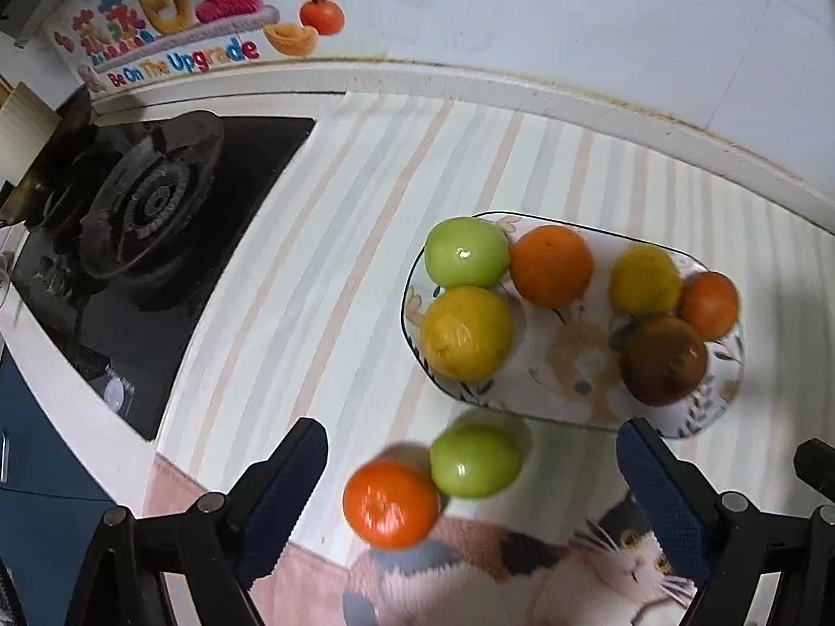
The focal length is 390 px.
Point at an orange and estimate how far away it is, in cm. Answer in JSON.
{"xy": [549, 260], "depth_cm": 26.4}
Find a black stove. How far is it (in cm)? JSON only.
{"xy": [146, 214], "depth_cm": 34.2}
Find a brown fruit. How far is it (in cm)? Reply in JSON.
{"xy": [665, 360], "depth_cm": 22.8}
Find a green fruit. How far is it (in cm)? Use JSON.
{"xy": [475, 462], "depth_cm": 22.0}
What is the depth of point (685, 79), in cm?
28.9
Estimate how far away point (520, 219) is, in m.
0.311
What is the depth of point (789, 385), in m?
0.277
